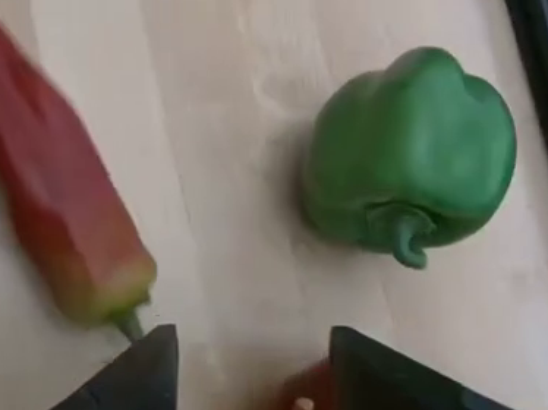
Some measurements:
Would the green pepper seen at (409, 167) mostly fit inside a crop of the image's right half? Format: JSON
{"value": "yes"}

From this camera angle, which side of the green pepper seen at (409, 167) should you search to find the red chili seen at (71, 220): right or left? Format: JSON
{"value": "left"}

Suppose the picture is rotated 270 degrees counterclockwise. Is the red chili seen at (71, 220) then in the bottom or top half? Format: JSON
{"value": "top"}

